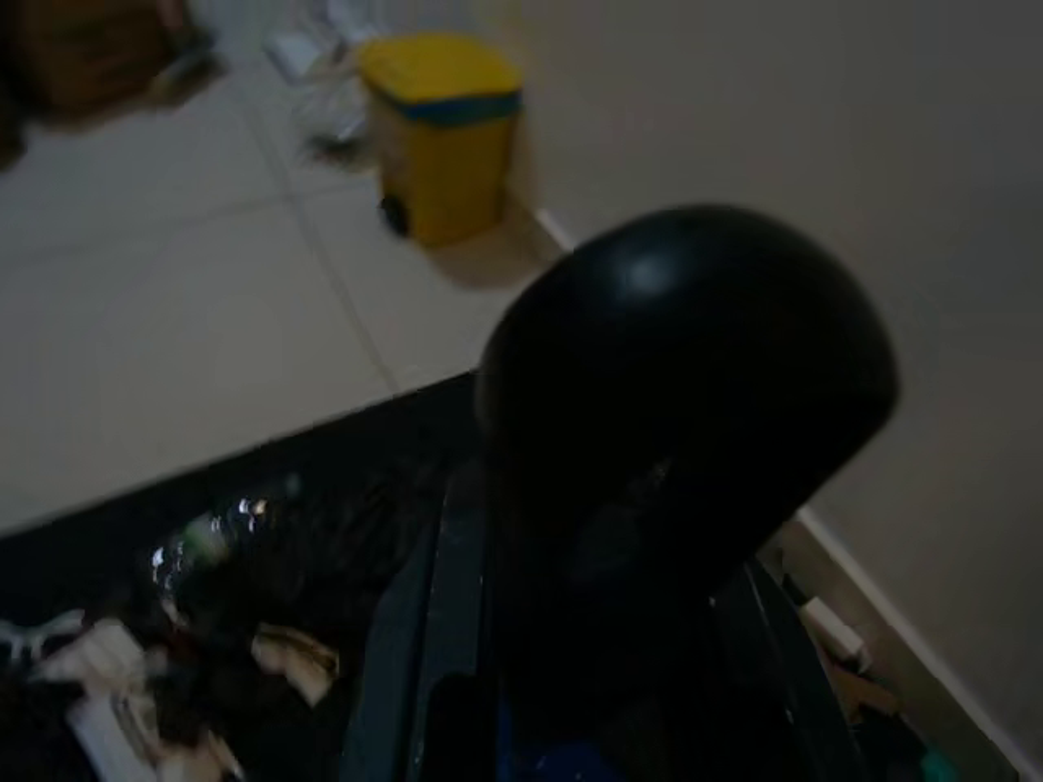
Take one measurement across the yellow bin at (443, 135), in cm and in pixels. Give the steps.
Physical span ≈ 23.5 cm
Edge pixels: (376, 147), (511, 124)
Span in pixels = √((511 − 376)² + (147 − 124)²) = 137 px
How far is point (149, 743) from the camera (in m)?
0.628
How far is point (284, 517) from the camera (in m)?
0.732
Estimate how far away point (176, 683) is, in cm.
62.4
